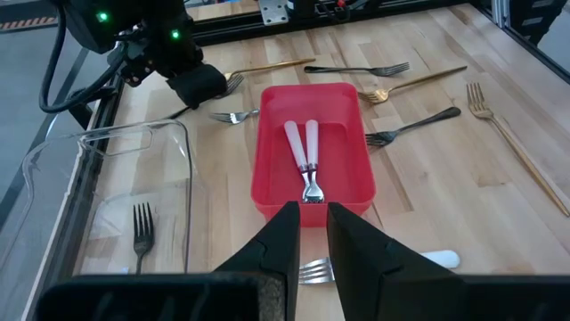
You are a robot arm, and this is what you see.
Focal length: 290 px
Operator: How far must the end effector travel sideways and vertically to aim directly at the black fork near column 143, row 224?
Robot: That's 7.3 in left and 5.3 in down.
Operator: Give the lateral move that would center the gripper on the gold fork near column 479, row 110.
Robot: 10.8 in right.
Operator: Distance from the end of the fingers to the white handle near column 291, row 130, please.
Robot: Roughly 12.4 in.
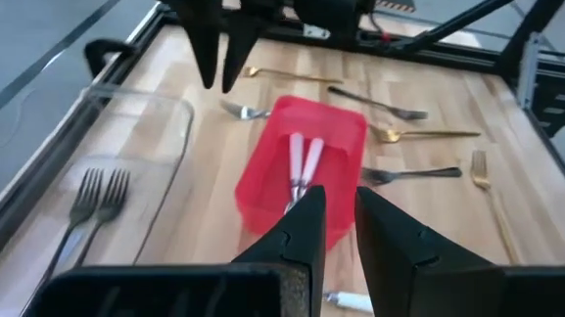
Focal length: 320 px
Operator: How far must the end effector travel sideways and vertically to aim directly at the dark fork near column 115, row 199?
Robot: That's 9.3 in left and 5.0 in down.
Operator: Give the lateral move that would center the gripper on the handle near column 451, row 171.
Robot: 7.9 in right.
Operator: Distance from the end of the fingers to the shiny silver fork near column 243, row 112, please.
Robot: Roughly 15.6 in.
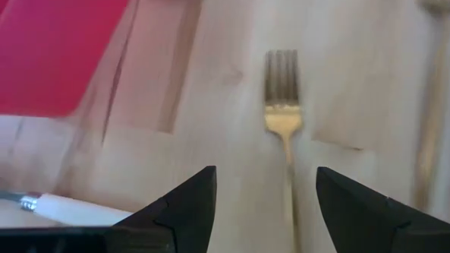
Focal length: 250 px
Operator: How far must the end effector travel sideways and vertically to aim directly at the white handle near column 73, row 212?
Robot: That's 4.4 in left and 1.5 in down.
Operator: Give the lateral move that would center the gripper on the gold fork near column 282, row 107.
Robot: 0.6 in right.
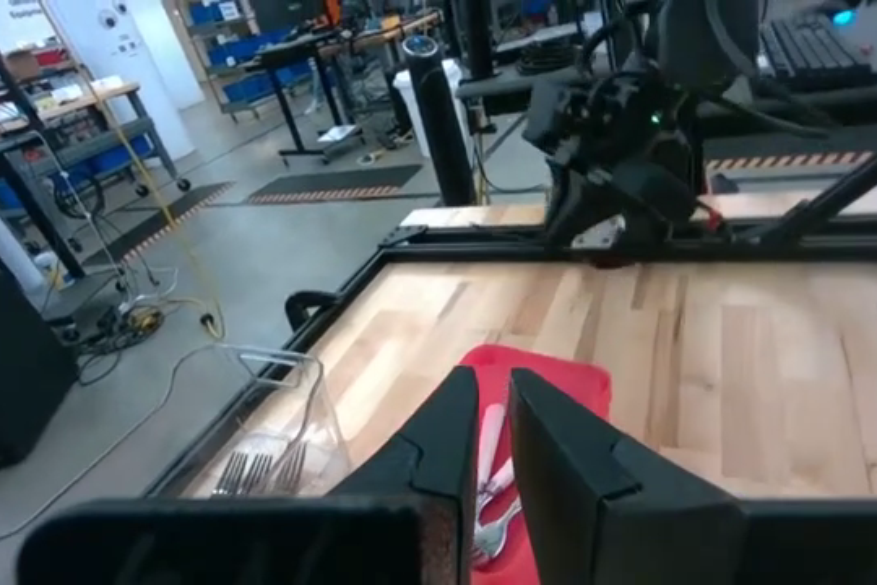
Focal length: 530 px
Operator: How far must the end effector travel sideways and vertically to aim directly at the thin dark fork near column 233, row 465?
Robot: That's 8.1 in left and 10.0 in down.
